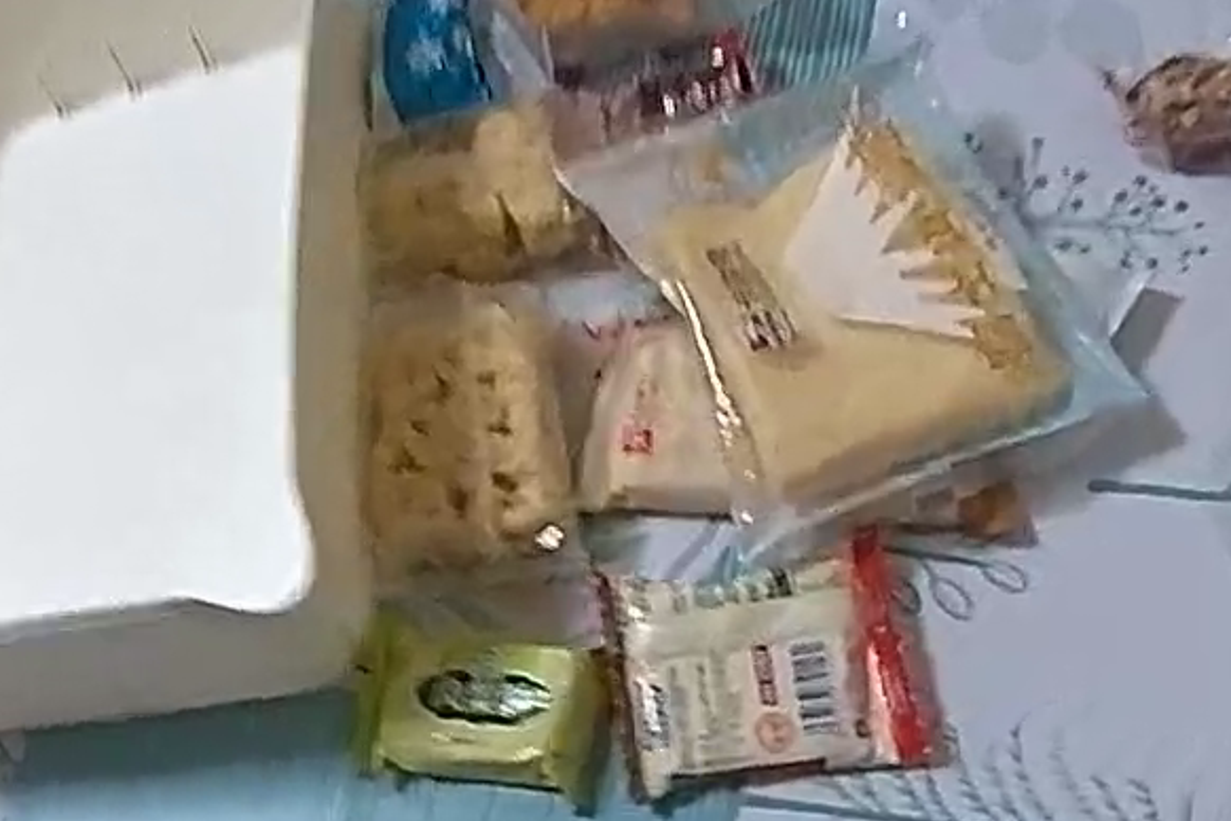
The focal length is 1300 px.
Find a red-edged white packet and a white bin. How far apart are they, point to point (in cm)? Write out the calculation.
Red-edged white packet: at (766, 686), depth: about 34.6 cm
White bin: at (79, 324), depth: about 47.5 cm
Offset in the image plane: about 27.3 cm
Depth offset = 47.5 - 34.6 = 12.9 cm
Straight-line distance = sqrt(offset in the image plane^2 + depth offset^2) = sqrt(27.3^2 + 12.9^2) = 30.2 cm
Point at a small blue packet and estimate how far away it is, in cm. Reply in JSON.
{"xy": [430, 39], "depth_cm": 45.8}
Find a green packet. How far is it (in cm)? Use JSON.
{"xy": [481, 709], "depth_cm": 35.6}
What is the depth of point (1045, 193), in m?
0.421
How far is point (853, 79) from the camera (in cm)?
40.2
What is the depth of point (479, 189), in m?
0.429
